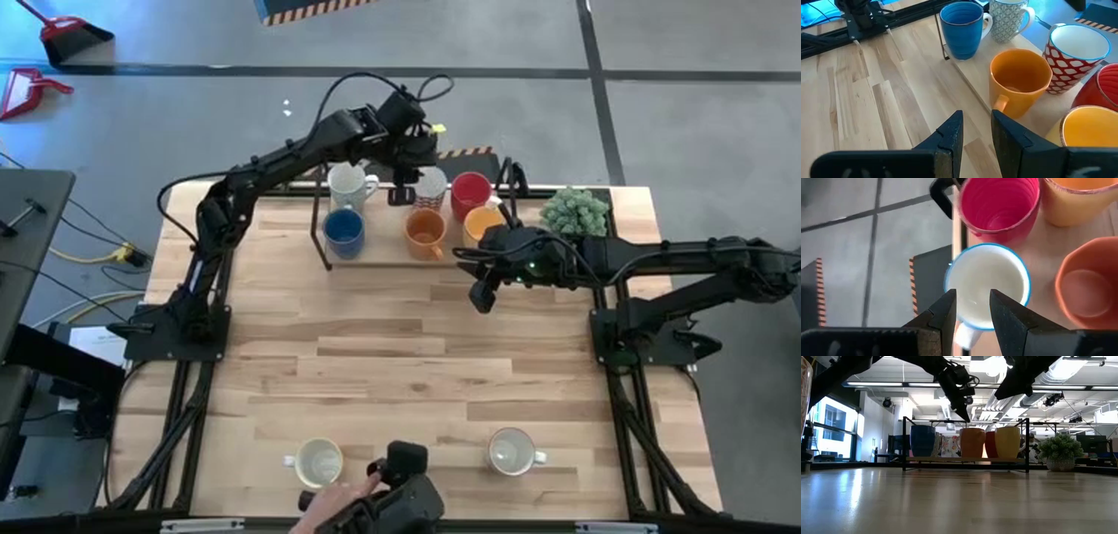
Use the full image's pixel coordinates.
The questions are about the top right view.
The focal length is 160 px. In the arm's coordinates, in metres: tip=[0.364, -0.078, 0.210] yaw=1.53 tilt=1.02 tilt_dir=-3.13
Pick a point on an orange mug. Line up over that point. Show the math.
Orange mug: at (1019, 81)
Spot straight below the gripper: (978, 175)
Offset right in the picture ≈ 0.082 m
Offset up in the picture ≈ 0.140 m
Picture right, in the arm's axes = (cos(yaw), sin(yaw)) = (cos(1.53), sin(1.53)) = (0.041, 0.999)
Picture up, in the arm's axes = (-sin(yaw), cos(yaw)) = (-0.999, 0.041)
Move = offset right · picture right + offset up · picture up = 0.082 · (0.041, 0.999) + 0.140 · (-0.999, 0.041) = (-0.136, 0.088) m
Target = tip + move = (0.364, -0.078) + (-0.136, 0.088) = (0.228, 0.010) m
Length of the move = √((-0.136)² + 0.088²) = 0.162 m
Lined up before the move (within 0.02 m)? 0.162 ≥ 0.02, so no
